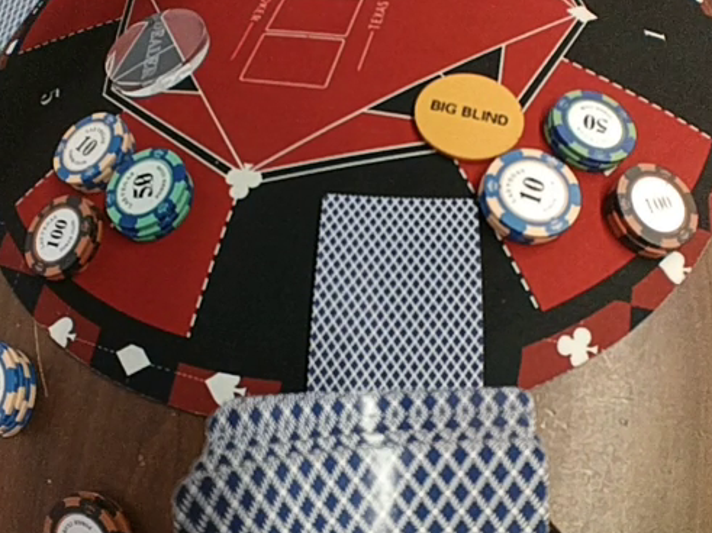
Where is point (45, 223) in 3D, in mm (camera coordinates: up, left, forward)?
(21, 145, 197)

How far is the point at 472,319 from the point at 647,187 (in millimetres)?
95

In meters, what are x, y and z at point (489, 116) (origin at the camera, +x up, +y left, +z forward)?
(0.066, -0.058, 0.202)

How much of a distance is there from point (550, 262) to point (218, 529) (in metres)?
0.16

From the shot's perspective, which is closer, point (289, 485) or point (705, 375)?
point (289, 485)

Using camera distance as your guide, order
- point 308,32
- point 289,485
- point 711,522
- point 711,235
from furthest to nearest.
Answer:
1. point 308,32
2. point 711,235
3. point 711,522
4. point 289,485

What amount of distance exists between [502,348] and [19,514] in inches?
8.61

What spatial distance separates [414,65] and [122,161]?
0.14 metres

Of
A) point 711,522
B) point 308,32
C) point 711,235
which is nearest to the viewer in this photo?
point 711,522

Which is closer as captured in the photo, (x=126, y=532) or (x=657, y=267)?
(x=126, y=532)

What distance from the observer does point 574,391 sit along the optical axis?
0.16 metres

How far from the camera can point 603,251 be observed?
17.9cm

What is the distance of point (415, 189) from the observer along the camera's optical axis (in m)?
0.20

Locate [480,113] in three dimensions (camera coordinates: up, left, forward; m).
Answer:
(0.068, -0.054, 0.203)

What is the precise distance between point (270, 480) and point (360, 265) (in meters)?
0.12

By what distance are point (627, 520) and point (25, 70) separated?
1.339 feet

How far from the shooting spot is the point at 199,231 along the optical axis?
0.651 ft

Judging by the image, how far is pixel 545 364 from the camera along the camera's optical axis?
0.545 ft

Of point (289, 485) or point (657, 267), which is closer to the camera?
point (289, 485)

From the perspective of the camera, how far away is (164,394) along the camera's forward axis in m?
0.17

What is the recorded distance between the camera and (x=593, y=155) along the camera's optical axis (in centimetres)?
18.5

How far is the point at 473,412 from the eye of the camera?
75mm

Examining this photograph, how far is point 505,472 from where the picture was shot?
6.9cm
